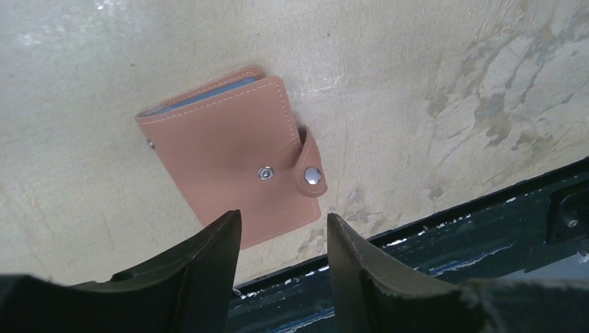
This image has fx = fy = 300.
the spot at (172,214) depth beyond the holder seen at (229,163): 3.0 centimetres.
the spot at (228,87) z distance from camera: 16.0 centimetres.
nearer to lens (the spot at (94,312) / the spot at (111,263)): The spot at (94,312).
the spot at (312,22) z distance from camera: 16.0 centimetres.
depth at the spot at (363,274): 7.5 centimetres.
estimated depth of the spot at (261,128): 16.3 centimetres.
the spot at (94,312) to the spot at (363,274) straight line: 5.6 centimetres.
